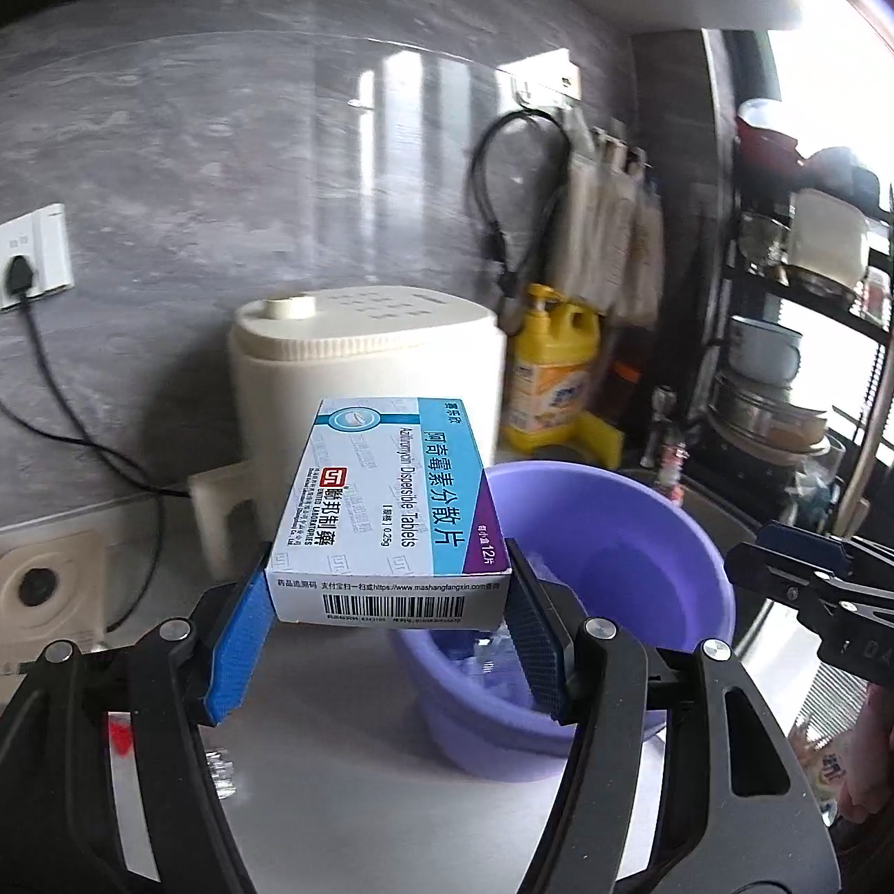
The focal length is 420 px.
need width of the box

I'd put it at 0.062 metres.

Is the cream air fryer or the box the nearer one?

It looks like the box is nearer.

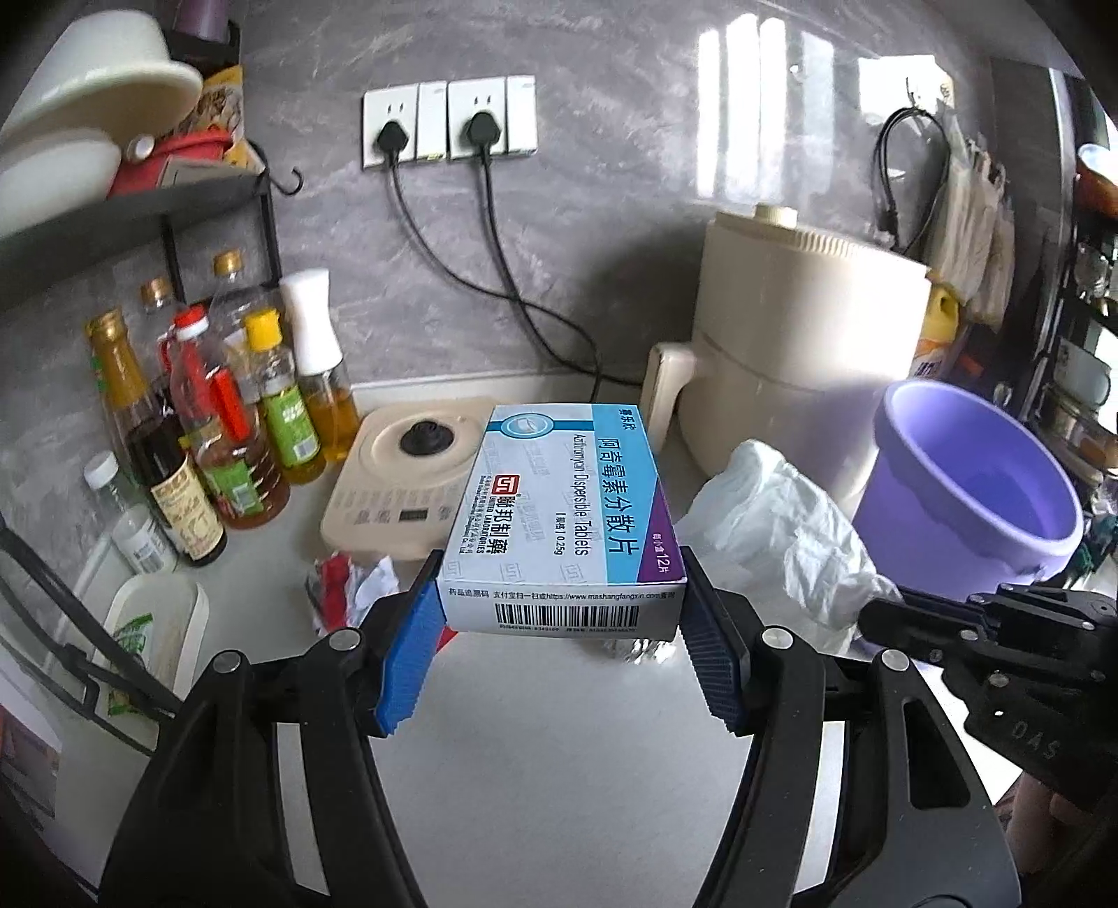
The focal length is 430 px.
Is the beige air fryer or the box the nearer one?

It looks like the box is nearer.

